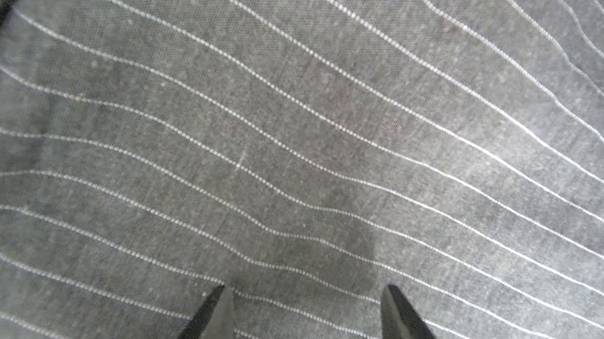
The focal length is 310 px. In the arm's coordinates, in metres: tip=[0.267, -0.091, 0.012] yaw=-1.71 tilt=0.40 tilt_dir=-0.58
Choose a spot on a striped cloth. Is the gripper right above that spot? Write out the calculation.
Striped cloth: pixel (304, 81)
Spot straight below the gripper: (301, 295)
Error right in the picture ≈ 0.000 m
Error up in the picture ≈ 0.064 m
Picture right, in the arm's axes = (cos(yaw), sin(yaw)) = (cos(-1.71), sin(-1.71)) = (-0.139, -0.990)
Picture up, in the arm's axes = (-sin(yaw), cos(yaw)) = (0.990, -0.139)
Move = error right · picture right + error up · picture up = 0.000 · (-0.139, -0.990) + 0.064 · (0.990, -0.139) = (0.063, -0.009) m
Target = tip + move = (0.267, -0.091) + (0.063, -0.009) = (0.330, -0.100) m
Length of the move = √(0.063² + (-0.009)²) = 0.064 m
Lined up (within 0.02 m)? 0.064 ≥ 0.02, so no
